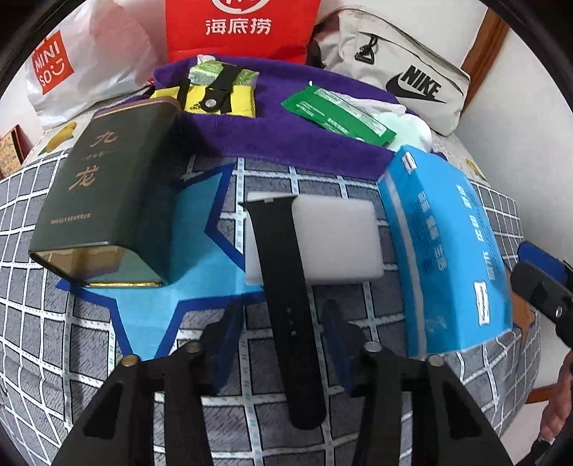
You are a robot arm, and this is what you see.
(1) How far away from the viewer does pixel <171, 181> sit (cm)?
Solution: roughly 12.6 centimetres
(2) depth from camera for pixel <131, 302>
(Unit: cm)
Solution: roughly 11.2 centimetres
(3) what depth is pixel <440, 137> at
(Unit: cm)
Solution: roughly 31.4 centimetres
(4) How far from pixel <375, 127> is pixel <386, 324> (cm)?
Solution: roughly 18.8 centimetres
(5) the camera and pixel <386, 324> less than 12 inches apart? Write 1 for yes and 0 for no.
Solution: 1
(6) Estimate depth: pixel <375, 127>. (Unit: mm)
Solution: roughly 188 millimetres
